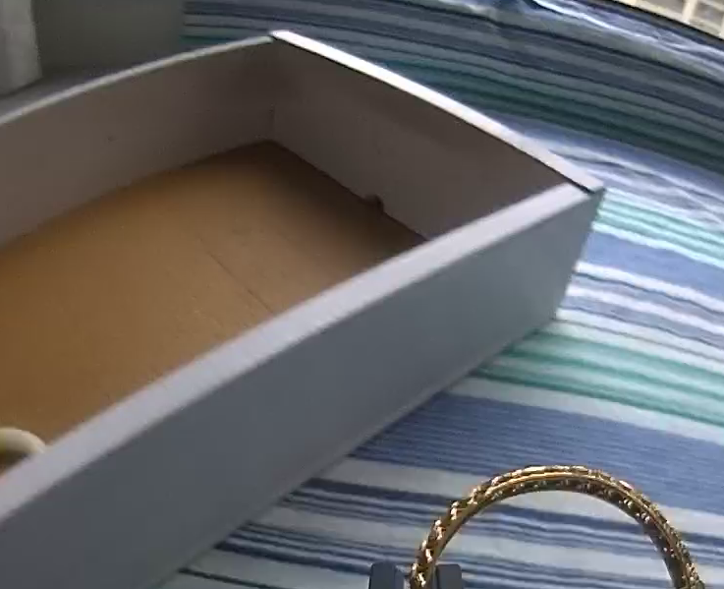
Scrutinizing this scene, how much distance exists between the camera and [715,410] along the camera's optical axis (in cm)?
32.2

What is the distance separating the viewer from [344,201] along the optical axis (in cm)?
44.6

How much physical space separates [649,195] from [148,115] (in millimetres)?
436

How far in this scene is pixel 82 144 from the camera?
0.401 meters

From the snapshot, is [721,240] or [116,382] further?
[721,240]

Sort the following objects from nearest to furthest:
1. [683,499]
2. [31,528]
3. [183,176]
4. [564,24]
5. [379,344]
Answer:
[31,528] < [379,344] < [683,499] < [183,176] < [564,24]

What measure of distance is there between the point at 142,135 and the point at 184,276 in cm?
14.1

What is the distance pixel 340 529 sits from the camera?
0.821ft

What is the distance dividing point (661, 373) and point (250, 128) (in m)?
0.371

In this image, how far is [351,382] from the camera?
0.243 m

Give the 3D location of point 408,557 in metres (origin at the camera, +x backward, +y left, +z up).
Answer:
(-0.241, -0.019, -0.112)

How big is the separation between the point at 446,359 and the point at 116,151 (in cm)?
29.8

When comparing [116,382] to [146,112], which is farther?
[146,112]

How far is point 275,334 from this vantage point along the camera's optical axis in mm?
204

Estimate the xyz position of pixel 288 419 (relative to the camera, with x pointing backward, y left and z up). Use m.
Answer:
(-0.228, 0.029, -0.047)

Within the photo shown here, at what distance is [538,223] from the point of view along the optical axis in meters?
0.279

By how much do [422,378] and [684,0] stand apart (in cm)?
69.9

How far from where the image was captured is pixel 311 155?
1.576 feet

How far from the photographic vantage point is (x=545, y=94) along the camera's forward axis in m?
0.604

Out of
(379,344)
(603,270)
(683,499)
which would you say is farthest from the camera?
(603,270)

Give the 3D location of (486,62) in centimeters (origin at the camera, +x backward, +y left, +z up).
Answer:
(-59.9, -12.4, 24.9)

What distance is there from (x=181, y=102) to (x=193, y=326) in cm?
20.3

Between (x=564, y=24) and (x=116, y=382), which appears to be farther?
(x=564, y=24)
